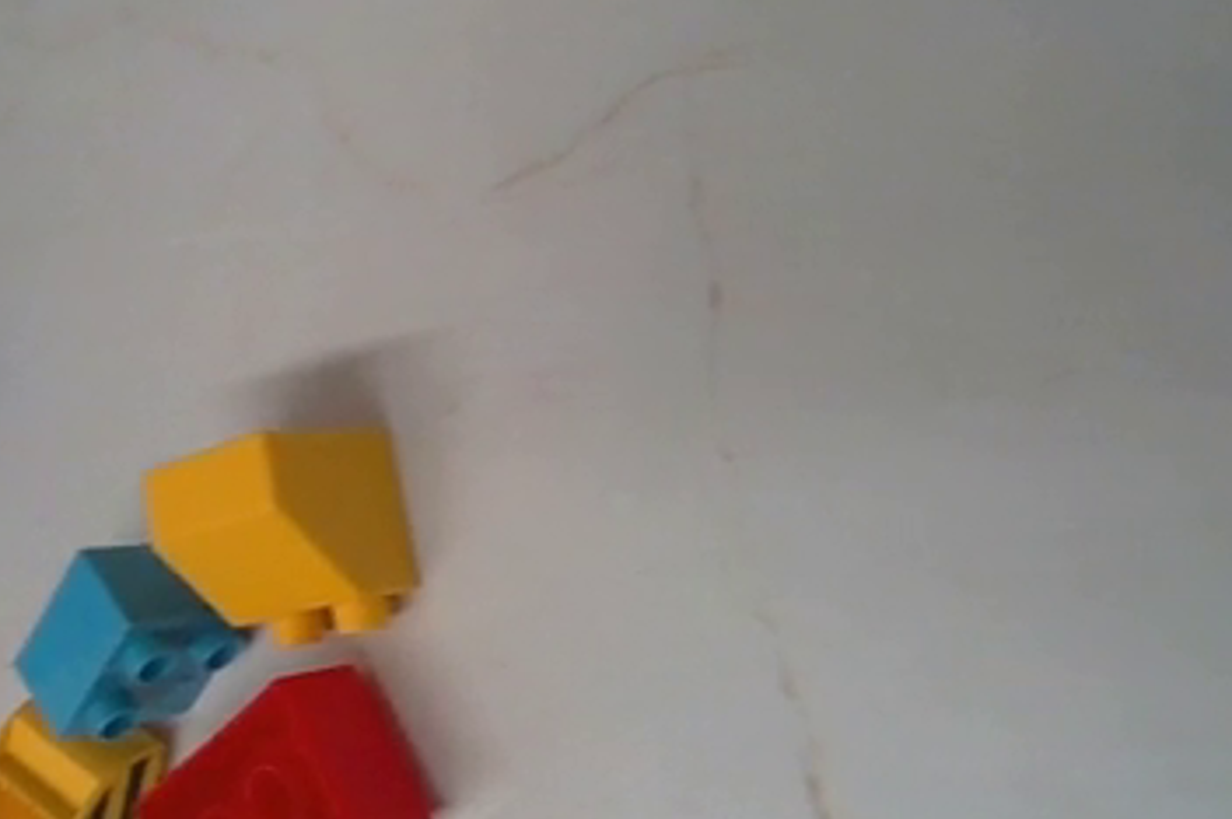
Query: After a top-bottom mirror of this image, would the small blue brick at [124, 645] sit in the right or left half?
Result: left
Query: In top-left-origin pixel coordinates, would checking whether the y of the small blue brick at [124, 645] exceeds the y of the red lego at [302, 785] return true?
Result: no
